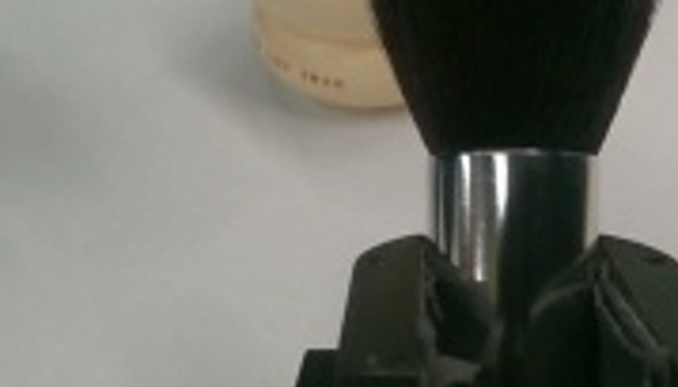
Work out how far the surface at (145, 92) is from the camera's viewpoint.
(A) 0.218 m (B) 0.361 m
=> B
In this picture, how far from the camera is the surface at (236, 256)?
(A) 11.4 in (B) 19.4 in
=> A
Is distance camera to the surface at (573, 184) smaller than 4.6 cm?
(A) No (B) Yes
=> A
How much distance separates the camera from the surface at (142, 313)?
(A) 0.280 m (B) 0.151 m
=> A
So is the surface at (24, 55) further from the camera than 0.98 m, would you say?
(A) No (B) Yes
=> A
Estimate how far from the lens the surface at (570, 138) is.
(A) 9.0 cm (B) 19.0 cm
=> A
